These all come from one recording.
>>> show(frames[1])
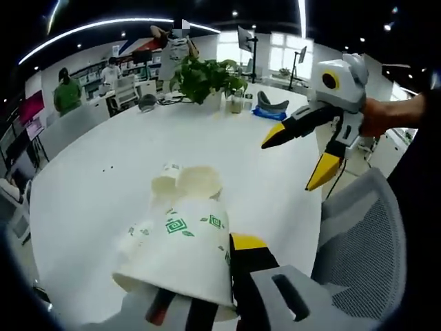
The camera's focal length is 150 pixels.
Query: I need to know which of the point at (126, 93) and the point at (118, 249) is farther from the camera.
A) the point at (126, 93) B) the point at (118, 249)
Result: A) the point at (126, 93)
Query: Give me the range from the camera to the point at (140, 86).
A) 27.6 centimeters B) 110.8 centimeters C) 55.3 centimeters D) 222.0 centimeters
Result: D) 222.0 centimeters
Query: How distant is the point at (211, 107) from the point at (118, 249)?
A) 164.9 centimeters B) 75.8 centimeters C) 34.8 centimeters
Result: B) 75.8 centimeters
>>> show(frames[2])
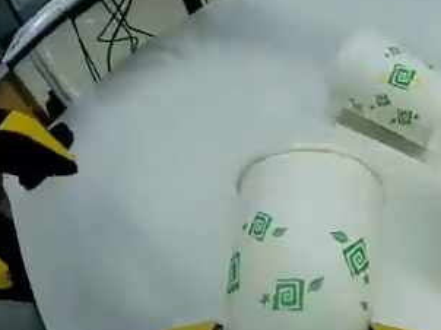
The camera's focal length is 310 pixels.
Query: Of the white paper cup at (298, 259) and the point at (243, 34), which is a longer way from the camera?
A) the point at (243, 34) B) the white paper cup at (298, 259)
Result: A) the point at (243, 34)
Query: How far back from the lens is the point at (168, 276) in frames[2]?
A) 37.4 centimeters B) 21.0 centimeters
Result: B) 21.0 centimeters
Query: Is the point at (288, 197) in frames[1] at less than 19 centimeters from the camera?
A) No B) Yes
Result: A) No
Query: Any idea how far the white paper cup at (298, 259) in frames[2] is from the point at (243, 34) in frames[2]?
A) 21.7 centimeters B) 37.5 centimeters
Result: B) 37.5 centimeters
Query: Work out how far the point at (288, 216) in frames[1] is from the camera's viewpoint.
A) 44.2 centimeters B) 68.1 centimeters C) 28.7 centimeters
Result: C) 28.7 centimeters
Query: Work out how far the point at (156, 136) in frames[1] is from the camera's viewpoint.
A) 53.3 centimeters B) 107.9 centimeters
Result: A) 53.3 centimeters
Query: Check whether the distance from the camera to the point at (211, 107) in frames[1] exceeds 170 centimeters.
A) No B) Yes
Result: A) No
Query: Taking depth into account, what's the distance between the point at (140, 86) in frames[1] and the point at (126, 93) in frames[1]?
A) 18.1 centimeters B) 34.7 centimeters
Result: B) 34.7 centimeters
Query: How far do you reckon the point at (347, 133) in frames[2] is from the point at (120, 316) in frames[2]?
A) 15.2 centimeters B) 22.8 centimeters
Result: B) 22.8 centimeters
